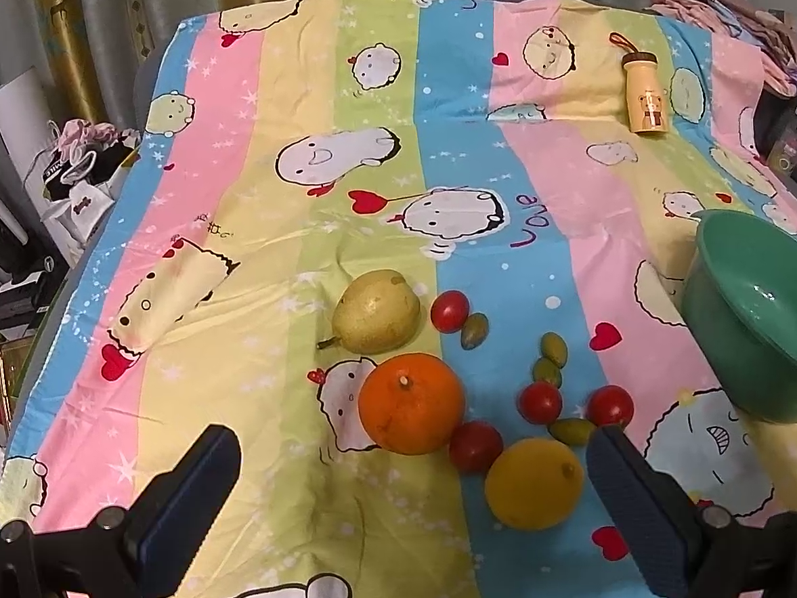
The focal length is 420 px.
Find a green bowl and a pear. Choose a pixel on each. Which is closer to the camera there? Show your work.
Green bowl: pixel (757, 293), depth ~ 32.1 cm
Pear: pixel (377, 315), depth ~ 28.2 cm
Depths: 28.2 < 32.1
Closer to the camera: pear
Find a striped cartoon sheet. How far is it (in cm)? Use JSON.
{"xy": [456, 143], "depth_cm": 52.2}
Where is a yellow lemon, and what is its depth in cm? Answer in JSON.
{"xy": [535, 483], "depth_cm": 19.0}
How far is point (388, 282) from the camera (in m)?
0.288
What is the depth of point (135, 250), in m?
0.384
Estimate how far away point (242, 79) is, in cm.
53.2
